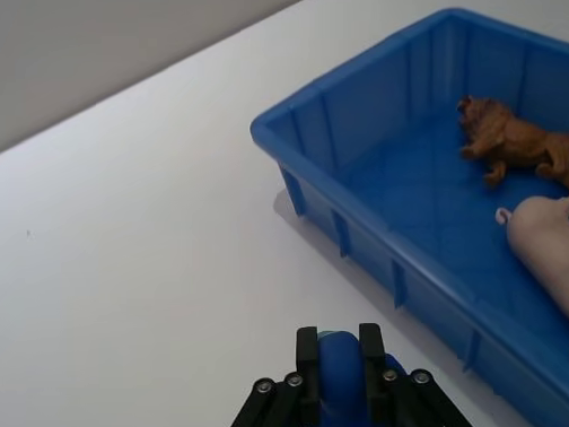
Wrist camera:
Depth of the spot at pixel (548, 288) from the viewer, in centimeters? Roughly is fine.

Maybe 21cm.

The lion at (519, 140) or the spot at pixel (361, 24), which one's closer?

The lion at (519, 140), I think.

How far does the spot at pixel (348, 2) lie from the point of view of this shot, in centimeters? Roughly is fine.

It's about 49cm away.

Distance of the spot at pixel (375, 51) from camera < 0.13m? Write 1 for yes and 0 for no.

0

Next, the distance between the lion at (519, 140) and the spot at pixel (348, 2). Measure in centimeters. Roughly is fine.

It comes to 31cm.

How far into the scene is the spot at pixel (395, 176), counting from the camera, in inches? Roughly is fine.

It's roughly 11in from the lens.

